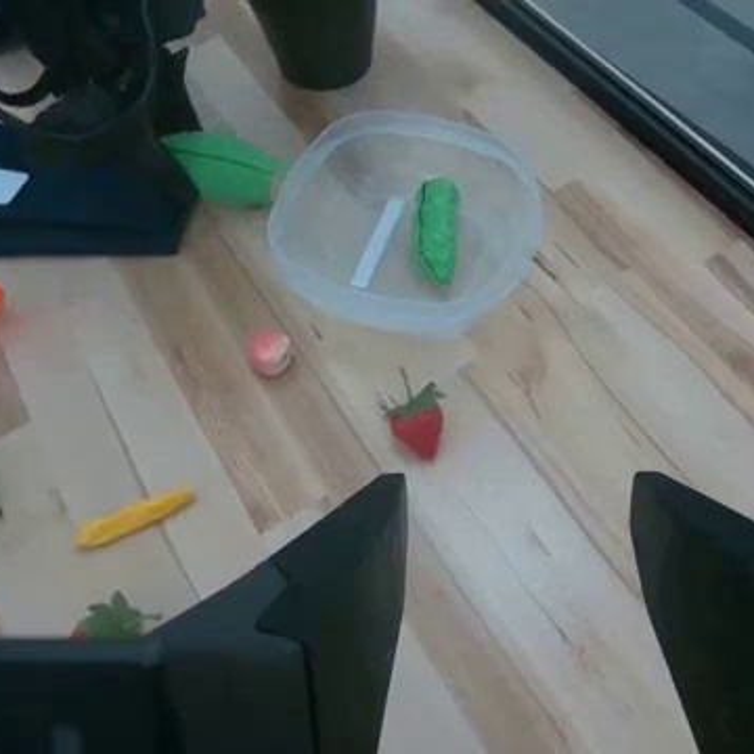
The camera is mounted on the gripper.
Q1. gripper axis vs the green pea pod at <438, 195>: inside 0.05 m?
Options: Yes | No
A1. Yes

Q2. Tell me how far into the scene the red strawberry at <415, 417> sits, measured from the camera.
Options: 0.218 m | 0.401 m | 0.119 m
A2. 0.401 m

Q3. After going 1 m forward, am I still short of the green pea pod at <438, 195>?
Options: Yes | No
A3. No

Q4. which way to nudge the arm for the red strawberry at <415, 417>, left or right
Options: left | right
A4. left

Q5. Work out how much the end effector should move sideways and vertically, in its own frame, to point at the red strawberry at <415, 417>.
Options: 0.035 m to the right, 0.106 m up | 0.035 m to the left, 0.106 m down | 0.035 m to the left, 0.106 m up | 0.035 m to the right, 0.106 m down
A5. 0.035 m to the left, 0.106 m down

